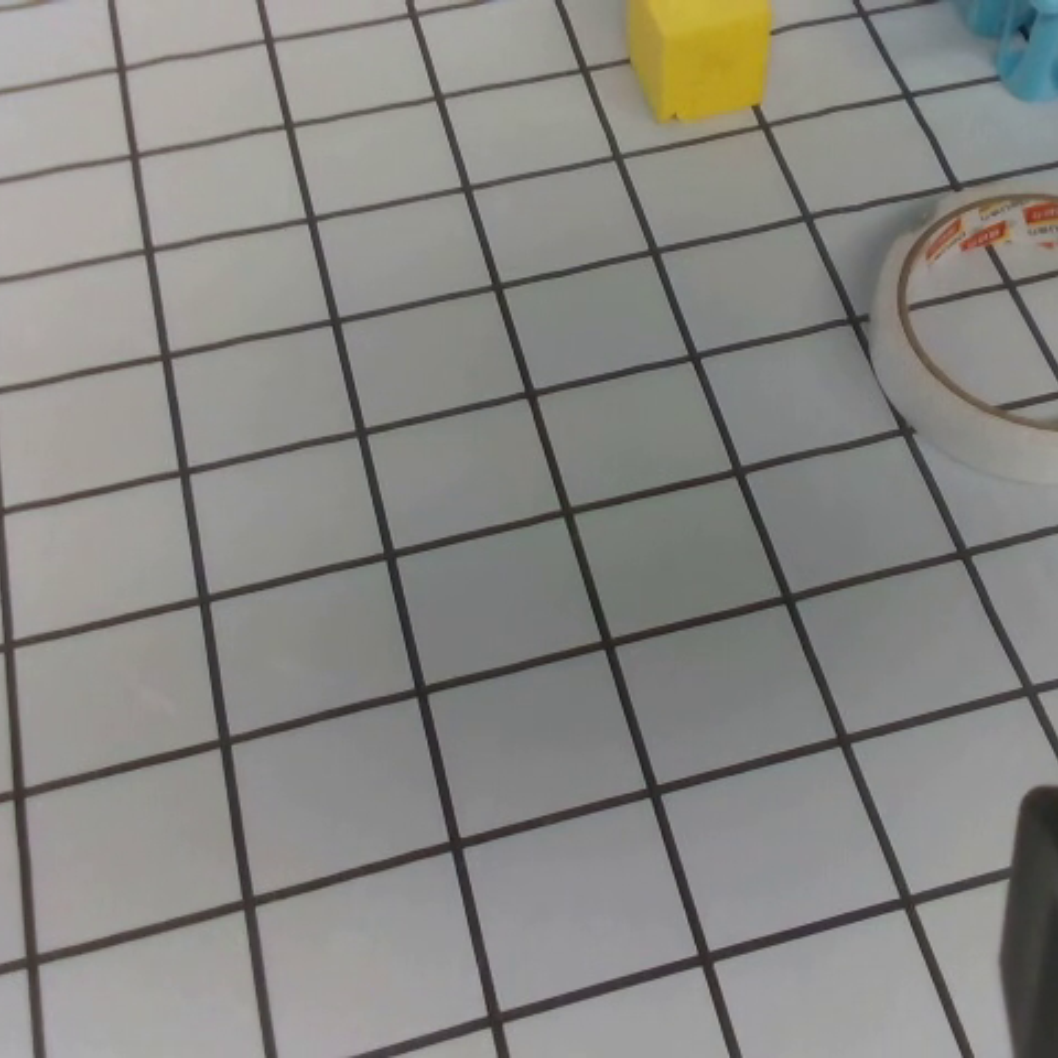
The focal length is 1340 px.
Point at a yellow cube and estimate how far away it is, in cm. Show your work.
Pixel: (697, 51)
Endpoints: (631, 61), (768, 61)
Size in the image = 768 − 631 = 137 px
Real size ≈ 4.7 cm
Distance = focal length × real size / size in the image = 1340 × 4.7 / 137 = 46.0 cm
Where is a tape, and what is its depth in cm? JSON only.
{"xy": [1048, 329], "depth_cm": 41.2}
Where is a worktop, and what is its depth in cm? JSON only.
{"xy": [340, 554], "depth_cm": 37.3}
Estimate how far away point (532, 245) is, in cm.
43.2
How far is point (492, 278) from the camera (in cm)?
42.5
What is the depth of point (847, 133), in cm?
45.7
